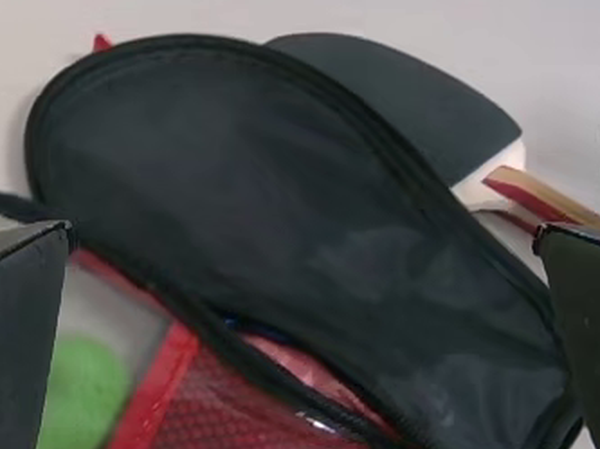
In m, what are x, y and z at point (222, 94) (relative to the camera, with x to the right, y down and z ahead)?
(-0.039, -0.066, 0.354)

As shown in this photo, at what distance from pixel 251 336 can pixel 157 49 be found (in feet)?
0.59

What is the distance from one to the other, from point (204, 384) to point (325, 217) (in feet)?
0.35

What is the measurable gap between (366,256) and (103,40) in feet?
0.60

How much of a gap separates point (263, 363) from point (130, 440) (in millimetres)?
49

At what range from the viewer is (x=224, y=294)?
0.26 meters

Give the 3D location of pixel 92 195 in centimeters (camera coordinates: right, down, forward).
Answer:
(-8.2, -1.1, 27.4)

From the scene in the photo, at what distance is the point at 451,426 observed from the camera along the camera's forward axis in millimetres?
247

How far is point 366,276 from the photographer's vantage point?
289 millimetres

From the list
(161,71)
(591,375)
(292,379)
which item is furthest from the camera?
(161,71)

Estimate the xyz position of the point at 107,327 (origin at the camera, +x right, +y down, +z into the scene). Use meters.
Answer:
(-0.065, 0.035, 0.238)

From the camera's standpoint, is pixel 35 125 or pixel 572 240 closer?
pixel 572 240

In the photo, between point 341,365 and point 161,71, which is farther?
point 161,71

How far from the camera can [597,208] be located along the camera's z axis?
39.0 cm

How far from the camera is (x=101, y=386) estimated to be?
0.22 meters

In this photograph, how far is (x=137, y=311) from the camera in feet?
0.81

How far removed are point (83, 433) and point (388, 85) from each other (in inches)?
11.06

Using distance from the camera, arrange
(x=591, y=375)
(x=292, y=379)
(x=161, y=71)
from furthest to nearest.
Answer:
(x=161, y=71)
(x=292, y=379)
(x=591, y=375)

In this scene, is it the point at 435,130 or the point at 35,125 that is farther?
the point at 435,130

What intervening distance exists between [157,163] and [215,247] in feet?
0.17

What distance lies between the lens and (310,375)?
0.24 m

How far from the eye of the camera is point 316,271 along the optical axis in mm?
282

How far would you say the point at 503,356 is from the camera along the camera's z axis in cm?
27.8
